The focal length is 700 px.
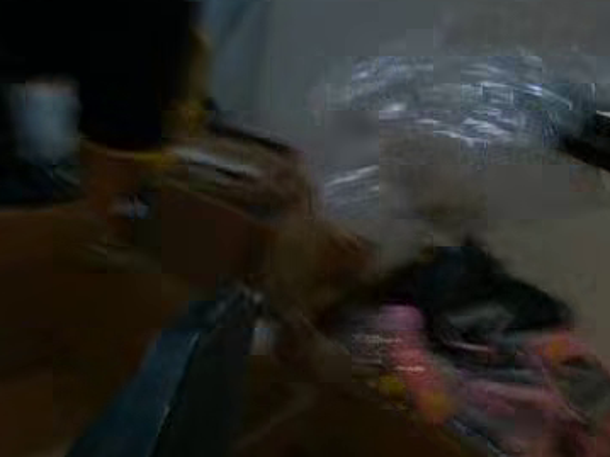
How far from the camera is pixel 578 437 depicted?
0.841 m

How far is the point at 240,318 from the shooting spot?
0.334 feet

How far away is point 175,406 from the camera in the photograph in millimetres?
79

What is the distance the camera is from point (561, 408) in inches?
33.77

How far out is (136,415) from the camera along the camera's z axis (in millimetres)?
78

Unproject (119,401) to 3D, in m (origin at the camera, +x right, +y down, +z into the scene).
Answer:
(-0.020, 0.019, 0.080)

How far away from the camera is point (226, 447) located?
0.314 feet

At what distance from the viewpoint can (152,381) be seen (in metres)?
0.082

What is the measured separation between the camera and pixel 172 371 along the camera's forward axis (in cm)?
8.3

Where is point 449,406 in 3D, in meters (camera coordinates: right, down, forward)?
(0.181, 0.222, 0.861)

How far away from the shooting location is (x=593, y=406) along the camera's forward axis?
2.818ft

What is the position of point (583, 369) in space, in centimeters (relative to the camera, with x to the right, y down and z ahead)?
(37.2, 18.9, 89.9)
